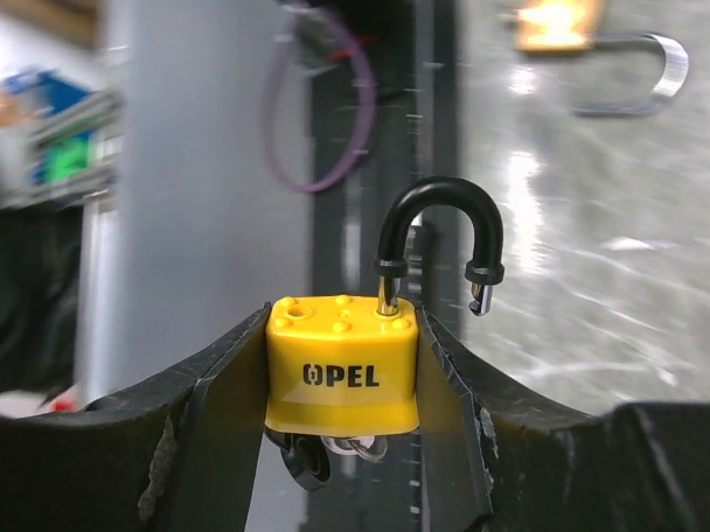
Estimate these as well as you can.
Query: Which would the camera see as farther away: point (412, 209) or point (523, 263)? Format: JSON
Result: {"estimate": "point (523, 263)"}
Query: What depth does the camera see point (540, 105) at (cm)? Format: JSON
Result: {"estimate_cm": 34.6}
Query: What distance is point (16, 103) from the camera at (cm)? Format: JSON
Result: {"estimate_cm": 167.3}
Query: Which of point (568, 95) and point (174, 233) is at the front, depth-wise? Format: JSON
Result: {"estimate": "point (568, 95)"}
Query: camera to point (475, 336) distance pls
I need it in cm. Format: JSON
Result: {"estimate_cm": 35.6}
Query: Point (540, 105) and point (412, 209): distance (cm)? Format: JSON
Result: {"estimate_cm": 27.7}
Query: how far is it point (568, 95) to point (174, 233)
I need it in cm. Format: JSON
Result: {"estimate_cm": 47.3}
